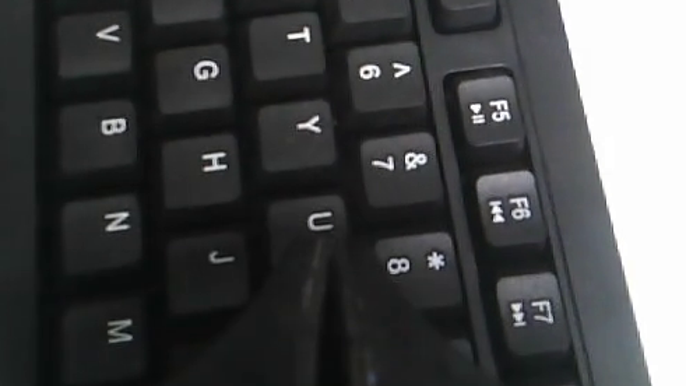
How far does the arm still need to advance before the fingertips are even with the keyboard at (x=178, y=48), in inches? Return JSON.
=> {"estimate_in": 1.5}
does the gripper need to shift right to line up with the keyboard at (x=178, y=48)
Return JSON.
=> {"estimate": false}
